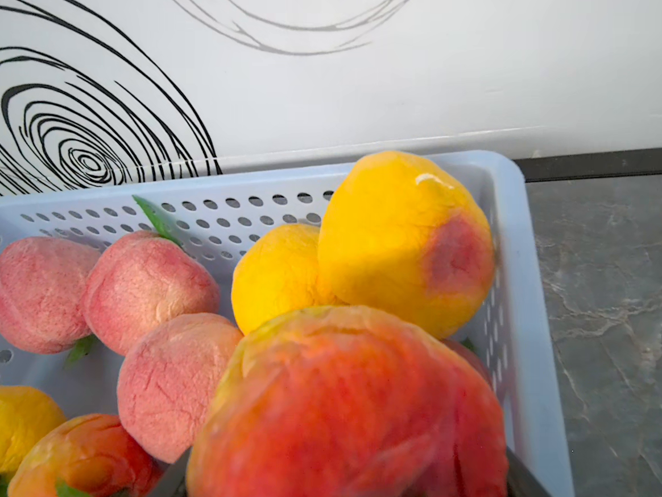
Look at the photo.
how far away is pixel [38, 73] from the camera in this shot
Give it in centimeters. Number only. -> 33
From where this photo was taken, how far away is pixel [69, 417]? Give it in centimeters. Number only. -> 26
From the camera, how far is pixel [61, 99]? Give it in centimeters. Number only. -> 35
